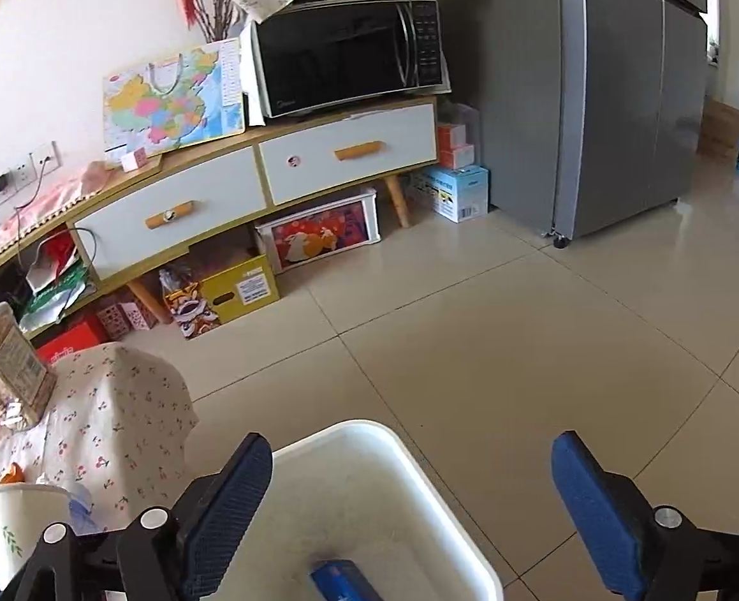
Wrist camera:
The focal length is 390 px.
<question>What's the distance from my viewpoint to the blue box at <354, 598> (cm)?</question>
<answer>Around 36.8 centimetres.</answer>
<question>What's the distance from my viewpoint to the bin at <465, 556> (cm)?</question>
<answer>Around 22.7 centimetres.</answer>
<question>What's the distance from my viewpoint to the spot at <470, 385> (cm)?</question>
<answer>Around 68.0 centimetres.</answer>
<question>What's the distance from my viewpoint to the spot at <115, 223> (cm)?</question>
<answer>Around 76.7 centimetres.</answer>
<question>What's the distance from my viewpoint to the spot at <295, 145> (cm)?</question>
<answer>Around 88.1 centimetres.</answer>
